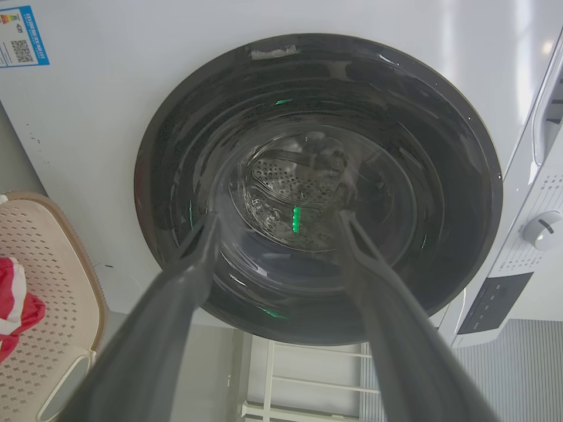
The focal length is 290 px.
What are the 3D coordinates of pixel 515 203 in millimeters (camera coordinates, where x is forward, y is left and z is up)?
(399, -333, 10)

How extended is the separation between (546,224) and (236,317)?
0.51 m

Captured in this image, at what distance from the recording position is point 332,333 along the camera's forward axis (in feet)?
1.65

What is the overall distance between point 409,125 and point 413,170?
2.52 inches

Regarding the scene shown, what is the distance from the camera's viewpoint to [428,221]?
1.286 ft

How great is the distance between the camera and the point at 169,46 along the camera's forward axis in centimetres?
33.0

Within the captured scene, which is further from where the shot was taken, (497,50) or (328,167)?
(328,167)

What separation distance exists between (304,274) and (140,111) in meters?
0.37

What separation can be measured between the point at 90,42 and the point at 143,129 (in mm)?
120

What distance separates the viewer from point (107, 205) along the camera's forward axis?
0.49 metres

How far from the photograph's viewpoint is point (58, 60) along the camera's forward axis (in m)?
0.36

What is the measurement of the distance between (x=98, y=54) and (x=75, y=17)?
0.05 metres

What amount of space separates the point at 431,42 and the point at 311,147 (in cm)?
19.3

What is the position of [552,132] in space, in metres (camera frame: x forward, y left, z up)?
(0.341, -0.337, 0.097)

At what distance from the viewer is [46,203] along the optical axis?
0.37m

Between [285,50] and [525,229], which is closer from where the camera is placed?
[285,50]

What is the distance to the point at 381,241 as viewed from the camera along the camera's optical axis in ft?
1.52

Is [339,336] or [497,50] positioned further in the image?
[339,336]

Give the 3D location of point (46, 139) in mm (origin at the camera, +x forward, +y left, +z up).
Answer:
(439, 368, 112)

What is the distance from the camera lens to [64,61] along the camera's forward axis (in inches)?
14.29

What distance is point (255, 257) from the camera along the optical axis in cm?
52.0
